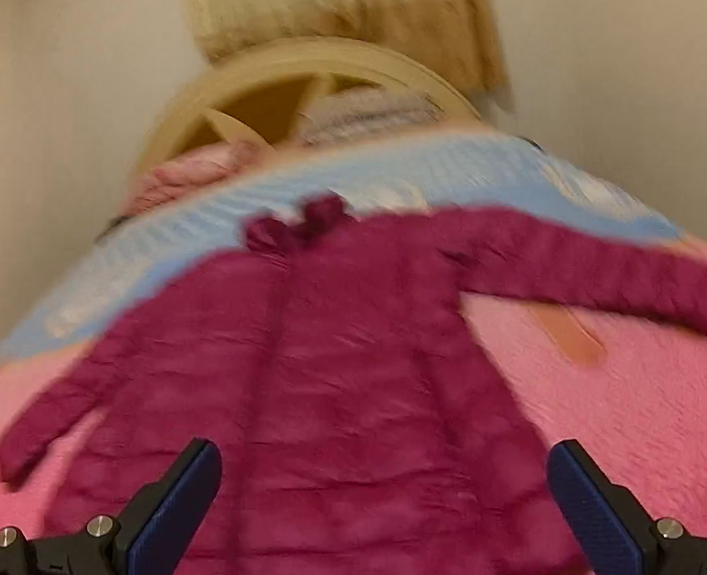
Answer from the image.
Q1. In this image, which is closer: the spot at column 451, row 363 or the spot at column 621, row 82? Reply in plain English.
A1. Between the spot at column 451, row 363 and the spot at column 621, row 82, the one closer to the camera is the spot at column 451, row 363.

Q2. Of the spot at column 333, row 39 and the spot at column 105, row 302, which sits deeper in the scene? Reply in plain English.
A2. Of the spot at column 333, row 39 and the spot at column 105, row 302, the one farther from the camera is the spot at column 333, row 39.

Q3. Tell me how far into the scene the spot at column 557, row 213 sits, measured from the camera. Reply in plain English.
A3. The depth at the spot at column 557, row 213 is 54.4 centimeters.

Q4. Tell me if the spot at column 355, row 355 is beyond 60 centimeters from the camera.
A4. no

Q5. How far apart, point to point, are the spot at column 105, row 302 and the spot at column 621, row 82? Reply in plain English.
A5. Going straight from the spot at column 105, row 302 to the spot at column 621, row 82 covers 197.8 centimeters.

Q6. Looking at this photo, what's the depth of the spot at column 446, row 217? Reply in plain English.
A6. In this image, the depth of the spot at column 446, row 217 is roughly 51.0 centimeters.

